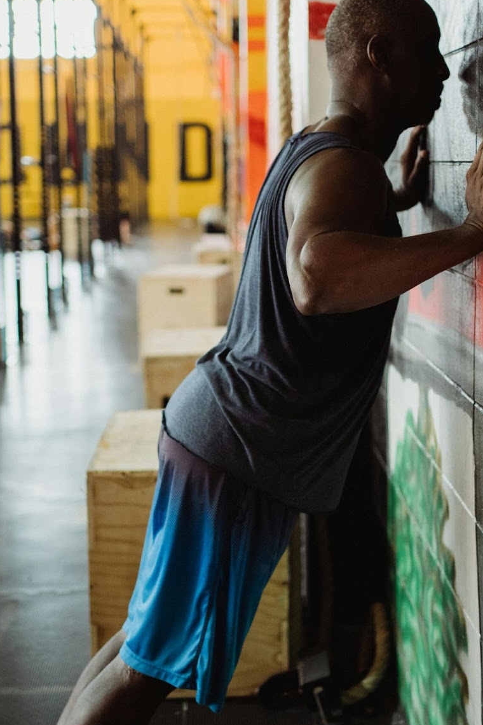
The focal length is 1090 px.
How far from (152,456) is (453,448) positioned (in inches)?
40.2

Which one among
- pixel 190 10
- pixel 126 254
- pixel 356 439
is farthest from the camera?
pixel 126 254

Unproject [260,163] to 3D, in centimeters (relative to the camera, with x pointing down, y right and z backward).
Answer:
(-108, 11, -597)

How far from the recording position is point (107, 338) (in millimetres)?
8046

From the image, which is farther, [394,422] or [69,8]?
[69,8]

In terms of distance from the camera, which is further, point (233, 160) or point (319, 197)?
point (233, 160)

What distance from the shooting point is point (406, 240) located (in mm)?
1533

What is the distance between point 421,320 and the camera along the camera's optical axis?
2171mm

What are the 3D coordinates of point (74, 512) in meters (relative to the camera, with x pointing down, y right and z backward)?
(0.55, -0.61, -4.00)

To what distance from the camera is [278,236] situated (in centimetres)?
169

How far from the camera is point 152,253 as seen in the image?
15093mm

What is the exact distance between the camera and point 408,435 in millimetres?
2328

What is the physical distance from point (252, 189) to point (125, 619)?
11.9ft

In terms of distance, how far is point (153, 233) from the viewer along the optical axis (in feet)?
62.9

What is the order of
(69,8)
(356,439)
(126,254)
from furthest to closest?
1. (126,254)
2. (69,8)
3. (356,439)

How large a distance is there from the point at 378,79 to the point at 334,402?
517 millimetres

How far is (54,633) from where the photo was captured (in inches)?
117

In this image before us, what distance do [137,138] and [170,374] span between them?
15824 mm

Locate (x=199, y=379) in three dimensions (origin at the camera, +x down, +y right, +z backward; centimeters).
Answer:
(3, -7, -185)

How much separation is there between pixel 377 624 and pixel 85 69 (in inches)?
363

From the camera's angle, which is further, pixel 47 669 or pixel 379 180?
pixel 47 669

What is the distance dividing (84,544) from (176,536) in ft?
6.38

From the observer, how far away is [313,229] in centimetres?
151
